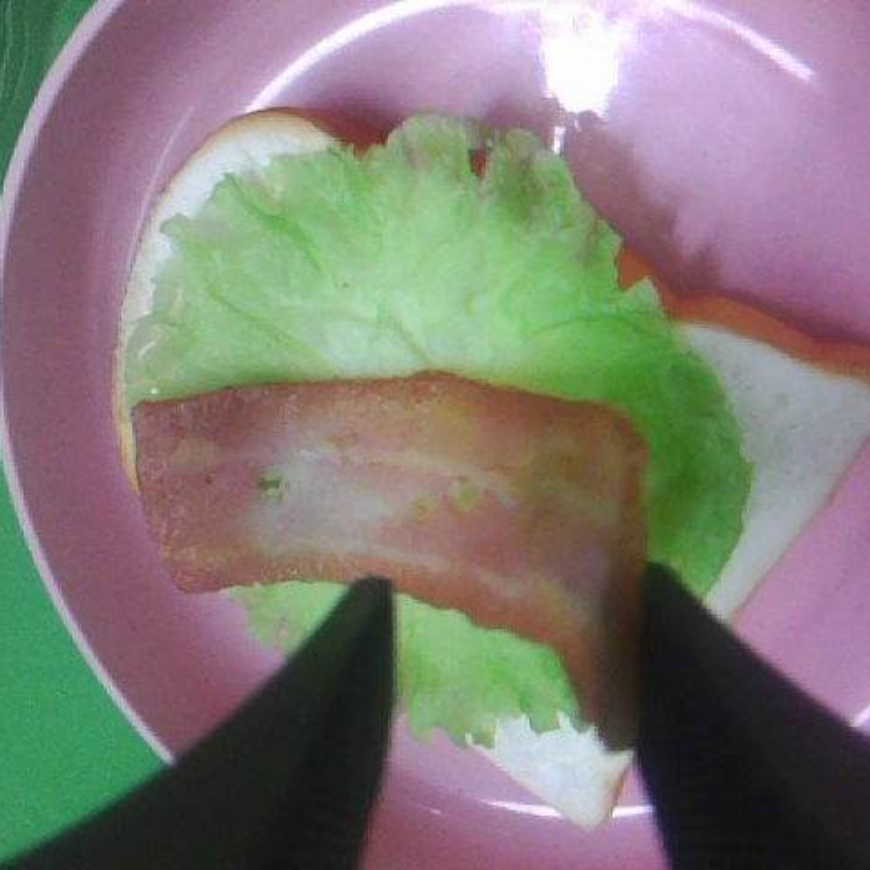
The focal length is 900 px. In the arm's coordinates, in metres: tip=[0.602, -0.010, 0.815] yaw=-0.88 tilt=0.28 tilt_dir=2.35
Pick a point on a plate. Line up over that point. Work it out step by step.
Plate: at (840, 164)
Spot straight below the gripper: (556, 488)
Gap right in the image ~ 0.039 m
Gap up in the image ~ 0.056 m
Image right, in the arm's axes = (cos(yaw), sin(yaw)) = (cos(-0.88), sin(-0.88)) = (0.637, -0.771)
Image up, in the arm's axes = (-sin(yaw), cos(yaw)) = (0.771, 0.637)
Move = gap right * image right + gap up * image up = 0.039 * (0.637, -0.771) + 0.056 * (0.771, 0.637) = (0.068, 0.006) m
Target = tip + move = (0.602, -0.010) + (0.068, 0.006) = (0.670, -0.004) m
Length of the move = sqrt(0.068**2 + 0.006**2) = 0.068 m
Lined up before moving (within 0.02 m)? 0.068 >= 0.02, so no
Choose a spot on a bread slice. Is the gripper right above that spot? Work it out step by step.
Bread slice: at (807, 399)
Spot straight below the gripper: (556, 488)
Gap right in the image ~ 0.038 m
Gap up in the image ~ 0.021 m
Image right, in the arm's axes = (cos(yaw), sin(yaw)) = (cos(-0.88), sin(-0.88)) = (0.637, -0.771)
Image up, in the arm's axes = (-sin(yaw), cos(yaw)) = (0.771, 0.637)
Move = gap right * image right + gap up * image up = 0.038 * (0.637, -0.771) + 0.021 * (0.771, 0.637) = (0.040, -0.016) m
Target = tip + move = (0.602, -0.010) + (0.040, -0.016) = (0.642, -0.026) m
Length of the move = sqrt(0.040**2 + (-0.016)**2) = 0.043 m
Lined up (within 0.02 m)? 0.043 >= 0.02, so no
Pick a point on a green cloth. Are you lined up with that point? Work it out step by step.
Green cloth: at (9, 707)
Spot straight below the gripper: (556, 488)
Gap right in the image ~ -0.163 m
Gap up in the image ~ -0.112 m
Image right, in the arm's axes = (cos(yaw), sin(yaw)) = (cos(-0.88), sin(-0.88)) = (0.637, -0.771)
Image up, in the arm's axes = (-sin(yaw), cos(yaw)) = (0.771, 0.637)
Move = gap right * image right + gap up * image up = -0.163 * (0.637, -0.771) + (-0.112) * (0.771, 0.637) = (-0.190, 0.054) m
Target = tip + move = (0.602, -0.010) + (-0.190, 0.054) = (0.412, 0.044) m
Length of the move = sqrt((-0.190)**2 + 0.054**2) = 0.198 m
Lined up (within 0.02 m)? 0.198 >= 0.02, so no
